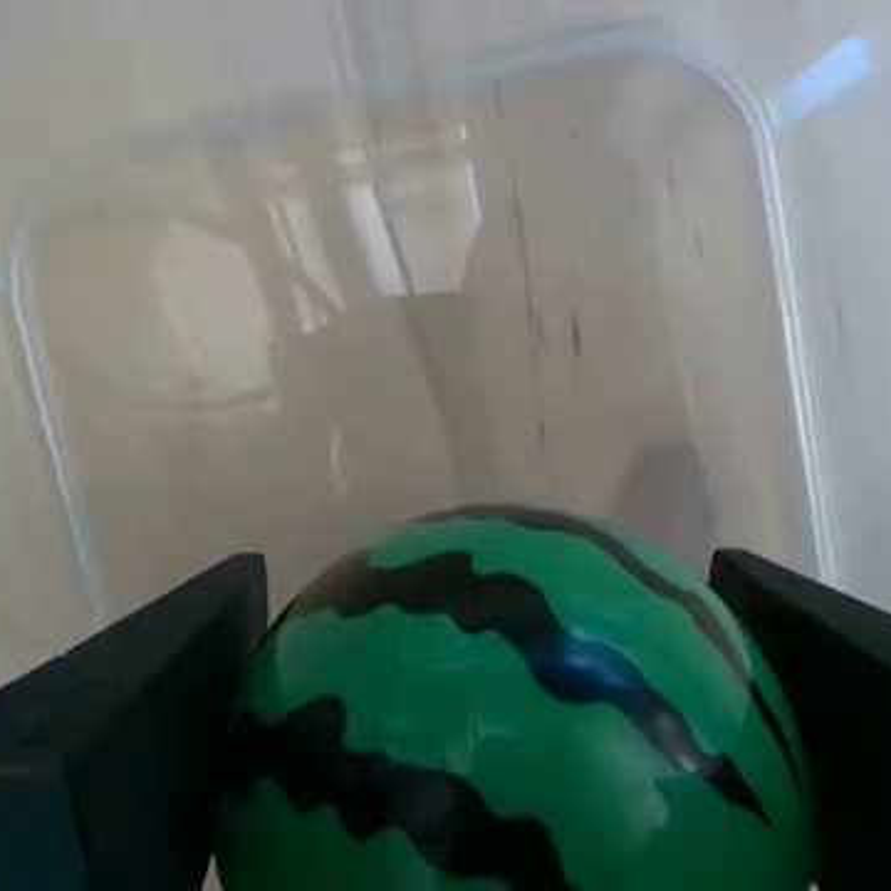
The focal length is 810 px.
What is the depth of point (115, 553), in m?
0.133
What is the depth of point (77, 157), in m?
0.125
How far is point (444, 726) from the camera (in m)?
0.066
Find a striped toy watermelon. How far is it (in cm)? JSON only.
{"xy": [513, 731], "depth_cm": 6.5}
